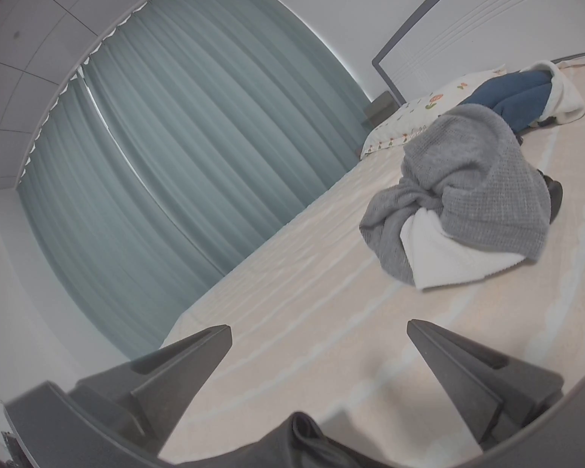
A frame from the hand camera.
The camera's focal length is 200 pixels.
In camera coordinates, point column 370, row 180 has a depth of 60.7 centimeters.
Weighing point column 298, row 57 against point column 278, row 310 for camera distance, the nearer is point column 278, row 310.
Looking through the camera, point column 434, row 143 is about 17.2 centimeters away.
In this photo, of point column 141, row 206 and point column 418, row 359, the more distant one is point column 141, row 206.
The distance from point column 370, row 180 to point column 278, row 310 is 49.7 centimeters.
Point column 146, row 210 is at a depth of 129.1 centimeters.
